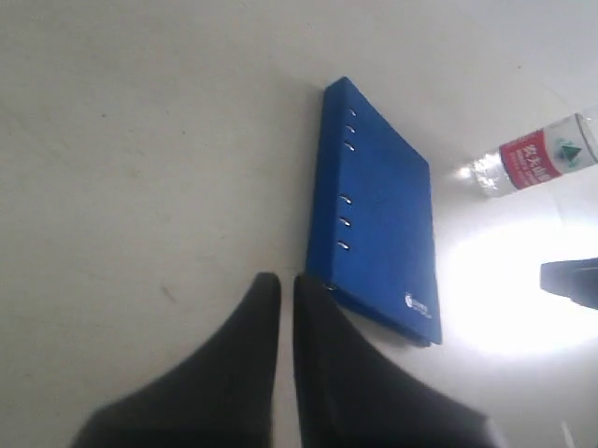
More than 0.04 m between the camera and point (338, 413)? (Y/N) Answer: Y
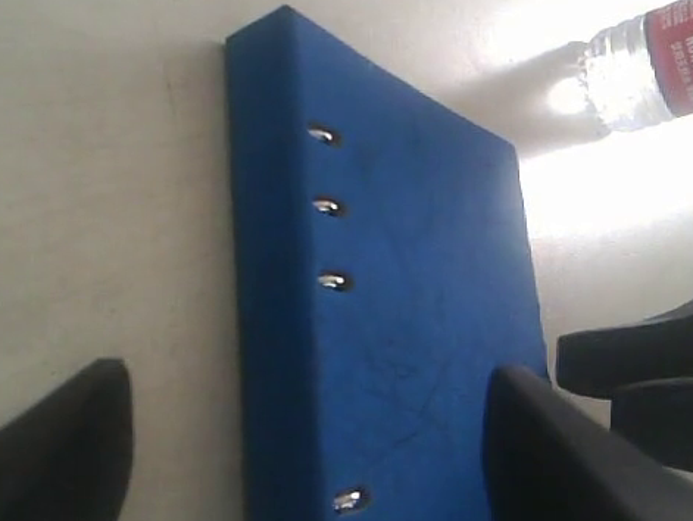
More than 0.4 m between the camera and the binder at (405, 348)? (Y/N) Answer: N
